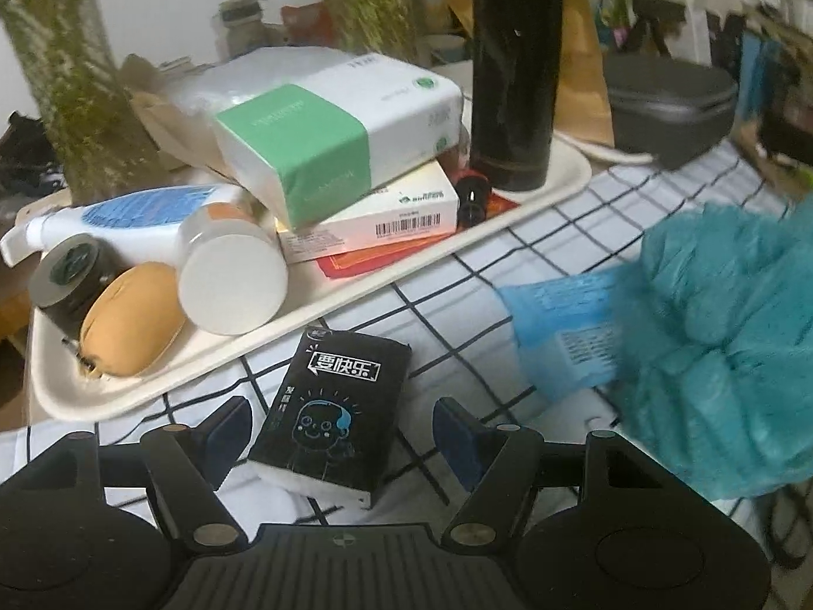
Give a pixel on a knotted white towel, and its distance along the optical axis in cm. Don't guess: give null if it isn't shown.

null

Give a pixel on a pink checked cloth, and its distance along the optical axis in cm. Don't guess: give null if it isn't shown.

null

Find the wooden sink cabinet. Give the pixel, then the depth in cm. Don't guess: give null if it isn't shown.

null

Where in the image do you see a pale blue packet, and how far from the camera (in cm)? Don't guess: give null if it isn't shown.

(562, 326), 20 centimeters

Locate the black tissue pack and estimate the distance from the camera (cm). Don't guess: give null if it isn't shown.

(333, 413), 17 centimeters

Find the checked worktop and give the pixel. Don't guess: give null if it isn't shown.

(539, 232)

